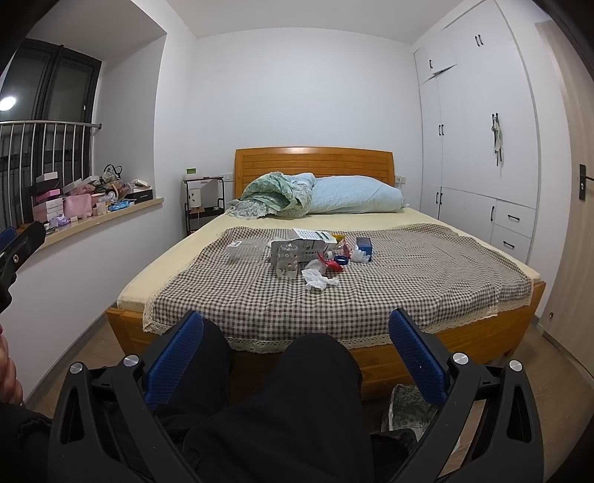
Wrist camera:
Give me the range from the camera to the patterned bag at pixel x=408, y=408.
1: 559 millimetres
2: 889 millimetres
1: 559 millimetres
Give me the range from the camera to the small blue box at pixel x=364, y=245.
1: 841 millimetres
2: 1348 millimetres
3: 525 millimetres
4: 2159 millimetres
1: 841 millimetres
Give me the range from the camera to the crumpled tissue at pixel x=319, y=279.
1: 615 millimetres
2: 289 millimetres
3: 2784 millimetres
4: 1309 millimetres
1: 615 millimetres
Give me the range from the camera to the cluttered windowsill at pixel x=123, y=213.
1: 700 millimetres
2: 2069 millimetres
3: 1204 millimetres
3: 1204 millimetres
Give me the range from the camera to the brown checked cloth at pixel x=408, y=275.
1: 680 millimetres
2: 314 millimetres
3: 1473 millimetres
1: 680 millimetres
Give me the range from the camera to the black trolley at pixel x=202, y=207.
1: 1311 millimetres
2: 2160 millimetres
2: 2160 millimetres
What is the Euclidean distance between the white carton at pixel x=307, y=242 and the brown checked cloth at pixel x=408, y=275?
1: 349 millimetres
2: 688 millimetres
1: 349 millimetres
